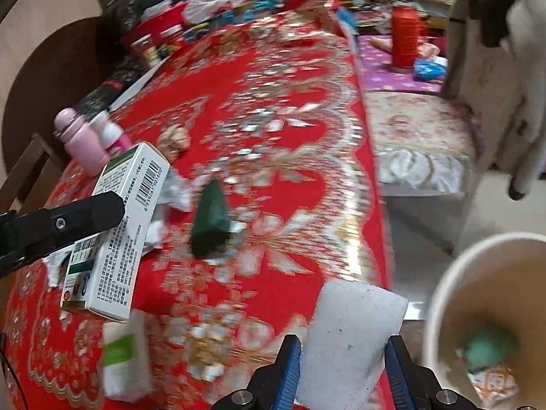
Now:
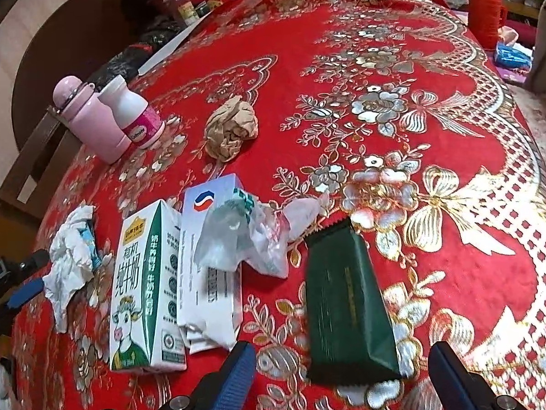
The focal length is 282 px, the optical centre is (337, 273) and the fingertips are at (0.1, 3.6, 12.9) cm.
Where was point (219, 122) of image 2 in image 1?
[164, 140]
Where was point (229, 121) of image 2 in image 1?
[170, 139]
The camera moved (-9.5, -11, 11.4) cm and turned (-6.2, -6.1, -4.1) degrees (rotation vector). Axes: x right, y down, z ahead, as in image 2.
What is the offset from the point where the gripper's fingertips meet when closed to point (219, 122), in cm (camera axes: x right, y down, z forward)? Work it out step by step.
Match in image 1: (164, 140)
Lens distortion: too large to triangulate
Estimated depth: about 19.6 cm
Right of the camera: about -9.9 cm
Down from the camera: about -12.7 cm
From the fingertips = (right, down, depth) - fingertips = (-9.9, -12.7, 19.6) - (0.1, 3.6, 12.9) = (-10.0, -16.3, 6.7) cm
Would the fingertips close on that exact spot? no
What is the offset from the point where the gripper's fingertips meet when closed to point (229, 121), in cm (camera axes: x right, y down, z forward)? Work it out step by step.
Match in image 1: (170, 139)
Lens distortion: too large to triangulate
Estimated depth: about 20.0 cm
Right of the camera: about -9.1 cm
Down from the camera: about -12.8 cm
From the fingertips = (right, down, depth) - fingertips = (-9.1, -12.8, 20.0) - (0.1, 3.6, 12.9) = (-9.2, -16.4, 7.1) cm
Would the fingertips close on that exact spot? no
